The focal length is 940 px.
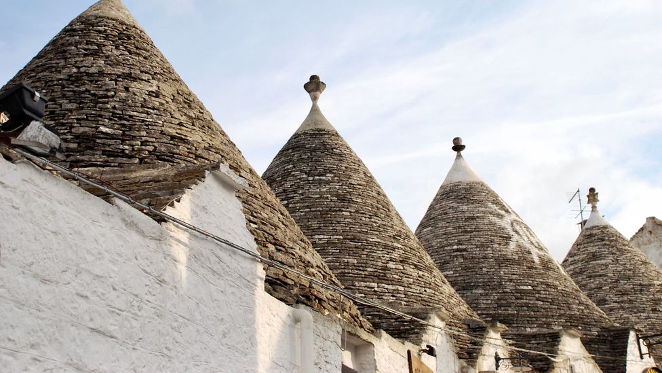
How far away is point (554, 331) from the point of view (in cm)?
1561

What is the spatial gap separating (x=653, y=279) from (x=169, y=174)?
1524 cm

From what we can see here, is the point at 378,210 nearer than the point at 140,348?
No

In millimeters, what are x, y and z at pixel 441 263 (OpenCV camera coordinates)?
(2004, 1406, 17156)

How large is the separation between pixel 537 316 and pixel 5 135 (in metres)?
12.1

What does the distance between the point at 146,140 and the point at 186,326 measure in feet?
9.81

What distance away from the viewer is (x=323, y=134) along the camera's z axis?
51.1ft

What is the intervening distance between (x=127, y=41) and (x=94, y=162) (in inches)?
103

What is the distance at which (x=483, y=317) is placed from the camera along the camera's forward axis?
15.9m

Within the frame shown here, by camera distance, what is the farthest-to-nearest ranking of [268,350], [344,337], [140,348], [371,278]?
1. [371,278]
2. [344,337]
3. [268,350]
4. [140,348]

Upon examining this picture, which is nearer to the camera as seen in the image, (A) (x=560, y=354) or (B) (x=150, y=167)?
(B) (x=150, y=167)

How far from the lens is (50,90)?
31.7ft

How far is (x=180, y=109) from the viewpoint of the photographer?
10.0m

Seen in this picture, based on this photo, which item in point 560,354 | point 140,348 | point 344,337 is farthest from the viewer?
point 560,354

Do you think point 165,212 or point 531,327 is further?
point 531,327

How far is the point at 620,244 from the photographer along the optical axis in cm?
2144

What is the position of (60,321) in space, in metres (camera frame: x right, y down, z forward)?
(-1.57, 0.78, 5.47)

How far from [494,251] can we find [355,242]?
4936 millimetres

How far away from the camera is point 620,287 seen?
66.4 ft

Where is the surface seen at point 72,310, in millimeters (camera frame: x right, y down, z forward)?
(-1528, 731, 5586)

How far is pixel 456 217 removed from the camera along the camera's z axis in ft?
60.1

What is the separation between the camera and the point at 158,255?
255 inches

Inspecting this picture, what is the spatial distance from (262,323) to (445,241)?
10431 mm
